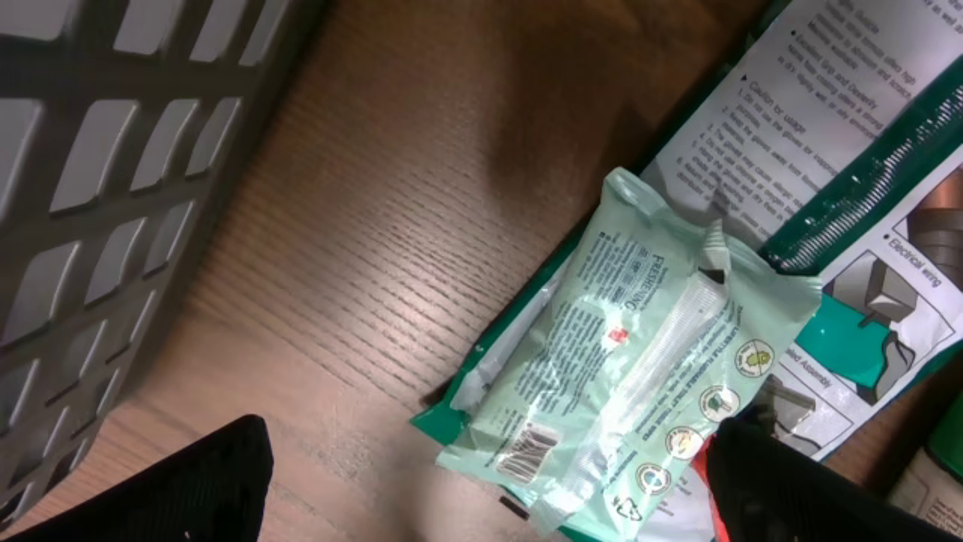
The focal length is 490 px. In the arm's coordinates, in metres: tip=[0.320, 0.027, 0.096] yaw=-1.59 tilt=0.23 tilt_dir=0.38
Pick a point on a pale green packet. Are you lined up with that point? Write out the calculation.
Pale green packet: pixel (650, 348)
Where the gripper would land: (506, 290)
Gap right in the image ~ 0.050 m
Gap up in the image ~ -0.008 m
Image right, in the arm's axes = (cos(yaw), sin(yaw)) = (cos(-1.59), sin(-1.59)) = (-0.019, -1.000)
Image up, in the arm's axes = (-sin(yaw), cos(yaw)) = (1.000, -0.019)
Move = gap right * image right + gap up * image up = 0.050 * (-0.019, -1.000) + (-0.008) * (1.000, -0.019) = (-0.009, -0.050) m
New position = tip + move = (0.320, 0.027) + (-0.009, -0.050) = (0.311, -0.023) m
Distance to move = sqrt((-0.009)**2 + (-0.050)**2) = 0.051 m
Lined up (within 0.02 m)? 0.051 >= 0.02, so no
